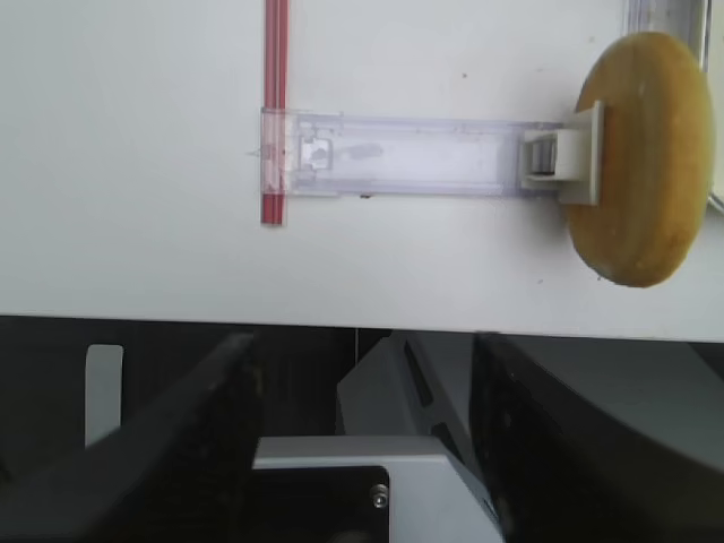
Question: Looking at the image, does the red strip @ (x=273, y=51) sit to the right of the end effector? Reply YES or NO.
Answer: NO

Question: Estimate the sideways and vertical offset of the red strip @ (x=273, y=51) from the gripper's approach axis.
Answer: left by 1.6 inches, up by 2.3 inches

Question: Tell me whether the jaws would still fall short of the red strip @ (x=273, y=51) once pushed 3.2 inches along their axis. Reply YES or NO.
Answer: YES

